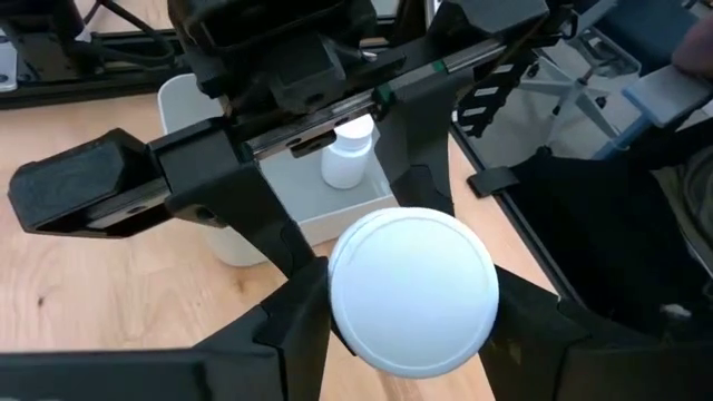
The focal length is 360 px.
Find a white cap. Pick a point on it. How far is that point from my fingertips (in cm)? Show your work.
Where the fingertips would meet: at (393, 267), depth ≈ 11.0 cm
White cap: at (412, 292), depth ≈ 7.5 cm
Ahead = object depth - fingertip depth = 7.5 - 11.0 = -3.5 cm
Right of the fingertips ≈ 0.1 cm
Down from the fingertips ≈ -0.1 cm
Distance = √(ahead² + right² + down²) = √((-3.5)² + 0.1² + (-0.1)²) = 3.5 cm
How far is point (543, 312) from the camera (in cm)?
6.8
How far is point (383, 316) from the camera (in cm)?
7.4
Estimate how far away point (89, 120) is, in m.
0.322
